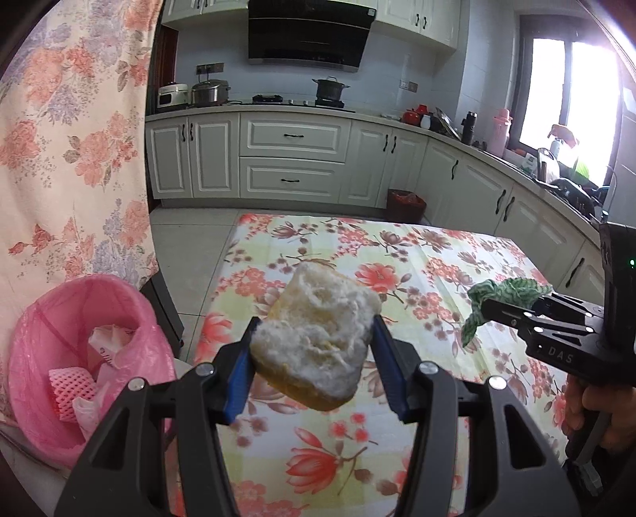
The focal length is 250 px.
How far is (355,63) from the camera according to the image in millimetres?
1477

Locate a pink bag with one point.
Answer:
[75,350]

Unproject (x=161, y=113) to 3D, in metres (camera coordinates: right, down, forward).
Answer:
(-1.096, -1.045, 1.231)

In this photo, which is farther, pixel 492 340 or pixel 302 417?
pixel 492 340

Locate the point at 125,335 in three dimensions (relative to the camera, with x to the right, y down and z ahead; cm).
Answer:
(-26.7, 10.2, 25.3)

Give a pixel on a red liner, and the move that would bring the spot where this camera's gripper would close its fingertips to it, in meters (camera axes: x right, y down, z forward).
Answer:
(405, 203), offset (0.602, -0.438, 1.428)

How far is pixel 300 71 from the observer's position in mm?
1579

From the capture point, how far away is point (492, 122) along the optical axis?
1.297 metres

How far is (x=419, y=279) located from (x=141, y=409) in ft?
1.400

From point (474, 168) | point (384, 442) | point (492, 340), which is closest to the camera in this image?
point (384, 442)

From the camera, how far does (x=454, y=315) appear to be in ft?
1.129

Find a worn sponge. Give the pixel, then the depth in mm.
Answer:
(315, 338), 101 mm

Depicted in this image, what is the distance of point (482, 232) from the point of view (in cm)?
103.9

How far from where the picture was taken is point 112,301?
235 millimetres

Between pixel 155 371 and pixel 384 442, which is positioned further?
pixel 384 442

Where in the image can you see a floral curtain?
(67, 158)

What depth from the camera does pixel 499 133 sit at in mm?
1212

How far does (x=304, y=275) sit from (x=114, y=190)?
0.544 m

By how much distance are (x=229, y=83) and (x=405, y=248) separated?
207.4cm

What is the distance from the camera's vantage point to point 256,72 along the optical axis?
1.550m

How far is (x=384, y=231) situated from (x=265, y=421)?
0.440 meters
